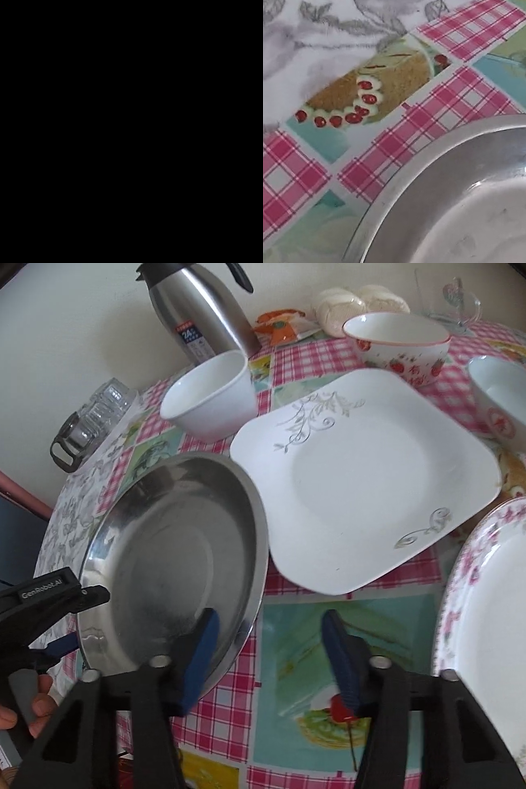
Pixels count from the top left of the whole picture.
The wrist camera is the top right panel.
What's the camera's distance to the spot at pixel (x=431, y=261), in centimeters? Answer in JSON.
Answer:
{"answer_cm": 13.3}
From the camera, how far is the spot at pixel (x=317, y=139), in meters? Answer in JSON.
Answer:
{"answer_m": 0.163}
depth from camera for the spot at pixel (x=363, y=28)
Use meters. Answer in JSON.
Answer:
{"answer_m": 0.217}
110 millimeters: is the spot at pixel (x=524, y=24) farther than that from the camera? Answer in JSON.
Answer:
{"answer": true}
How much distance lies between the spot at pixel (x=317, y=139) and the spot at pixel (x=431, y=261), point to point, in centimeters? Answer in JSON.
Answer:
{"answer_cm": 9.2}
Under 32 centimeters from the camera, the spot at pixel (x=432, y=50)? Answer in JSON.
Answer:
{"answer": true}
